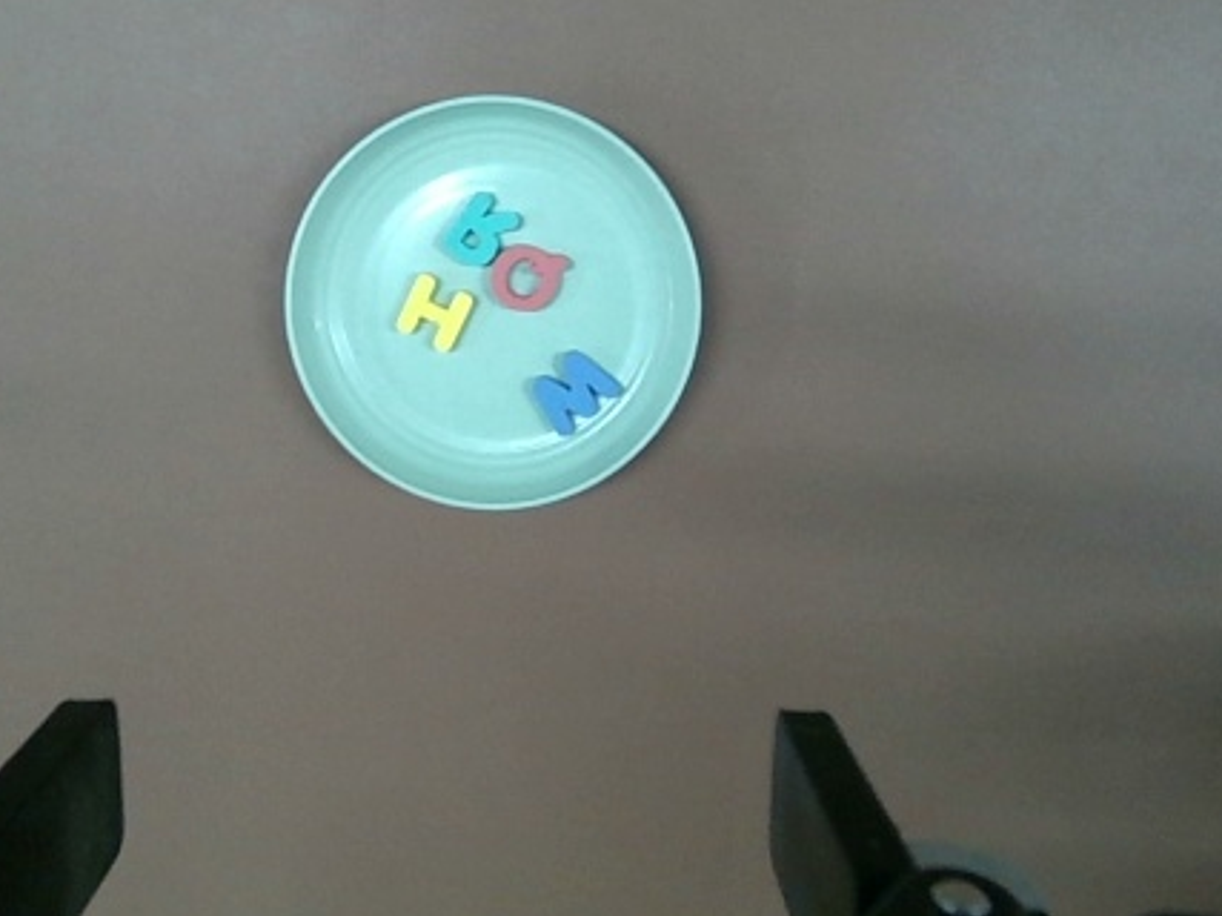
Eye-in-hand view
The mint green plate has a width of 19.8 centimetres.
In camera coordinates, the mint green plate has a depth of 56.0 centimetres.
